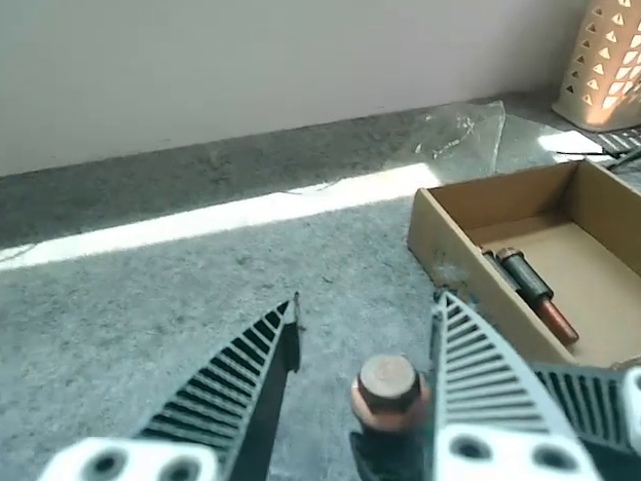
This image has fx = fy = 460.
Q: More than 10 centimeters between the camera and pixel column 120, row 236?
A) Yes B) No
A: A)
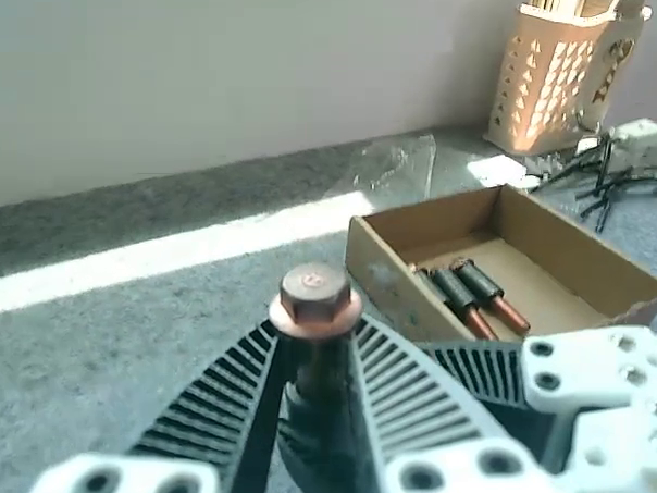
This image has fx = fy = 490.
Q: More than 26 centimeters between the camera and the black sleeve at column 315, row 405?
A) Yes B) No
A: B)
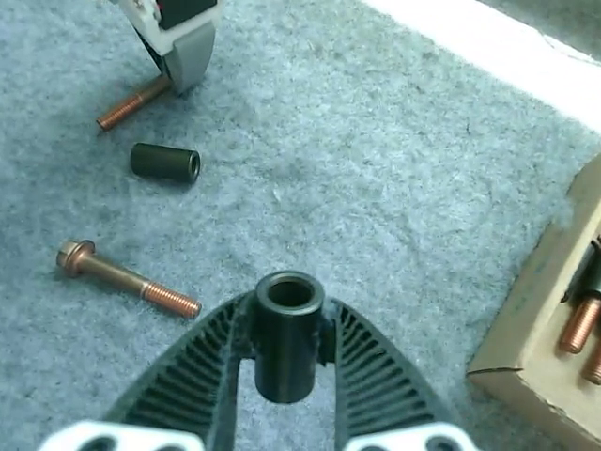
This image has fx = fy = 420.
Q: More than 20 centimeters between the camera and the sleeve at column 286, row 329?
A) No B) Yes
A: A)
